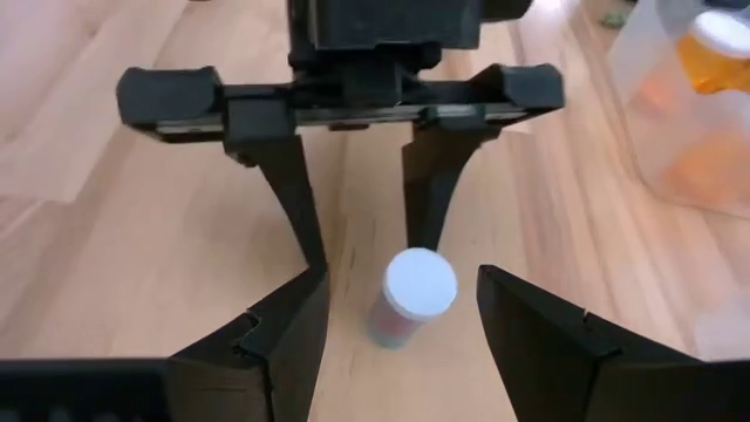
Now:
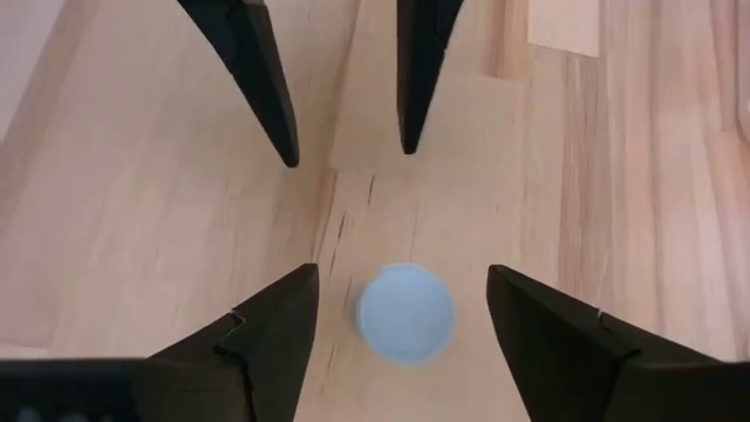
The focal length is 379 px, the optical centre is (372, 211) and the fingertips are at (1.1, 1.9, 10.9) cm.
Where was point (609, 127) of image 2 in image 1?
[548, 179]
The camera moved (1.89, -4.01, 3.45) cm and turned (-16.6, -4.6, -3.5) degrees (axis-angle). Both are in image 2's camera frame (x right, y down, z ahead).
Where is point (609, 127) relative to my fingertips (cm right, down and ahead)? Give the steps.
Match in image 1: (548, 179)
Lens distortion: small
With the camera's turn undone = (548, 179) rotated by (16.6, 4.6, 3.5) degrees = (606, 72)
Disparity in y = 72 - 127 = -55 px
Pixels from centre = 72 - 211 = -139 px
Depth = (focal length × move down - pixels from centre × move ahead) / disparity = (379 × (-4.01) - (-139) × 3.45) / (-55) = (-1519.79 - (-479.55)) / (-55) = -1040.24 / (-55) = 18.9 cm
Right of the camera ≈ 12.0 cm
Down from the camera ≈ -4.3 cm
Offset = (right, down, depth) - fingertips = (12.0, -4.3, 18.9) - (1.1, 1.9, 10.9) = (10.9, -6.2, 8.0) cm
Between the fingers? no
